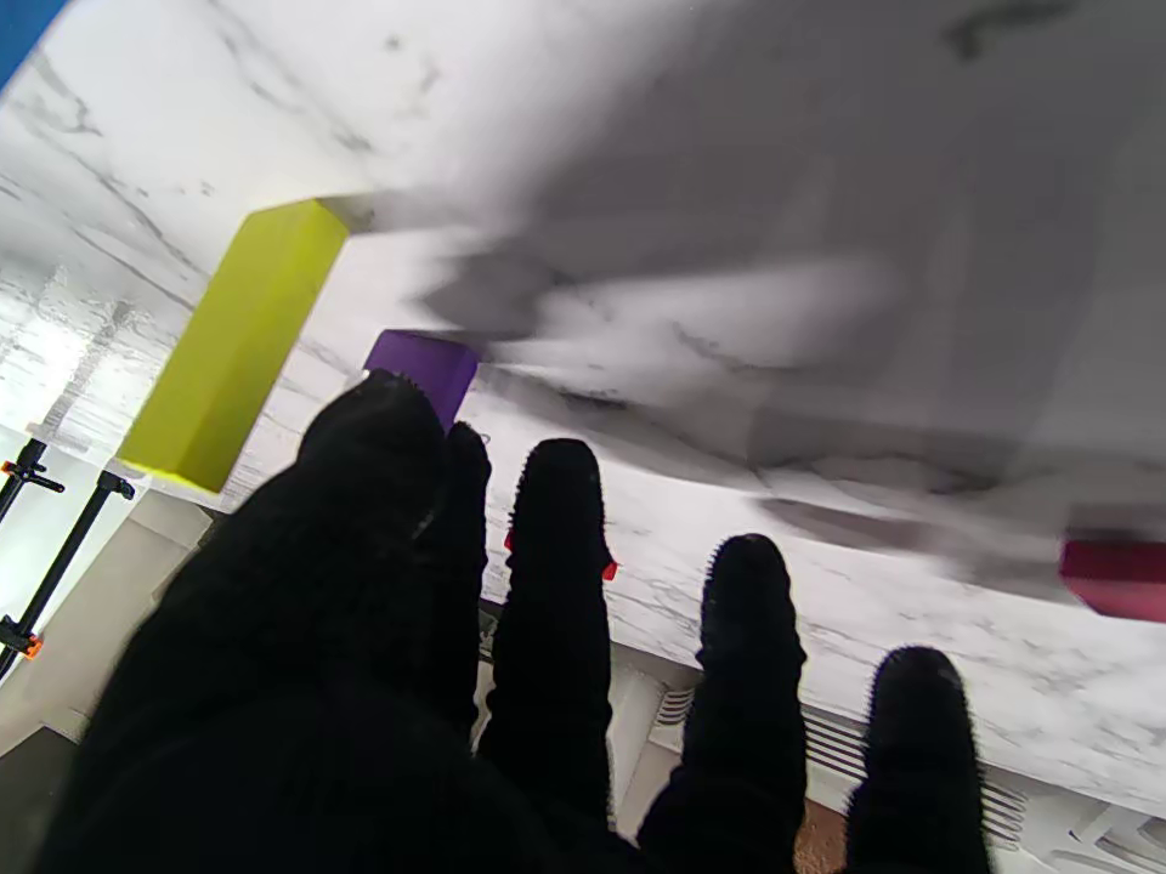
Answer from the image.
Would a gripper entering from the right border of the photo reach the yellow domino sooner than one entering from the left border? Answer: no
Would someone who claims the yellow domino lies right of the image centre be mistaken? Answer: yes
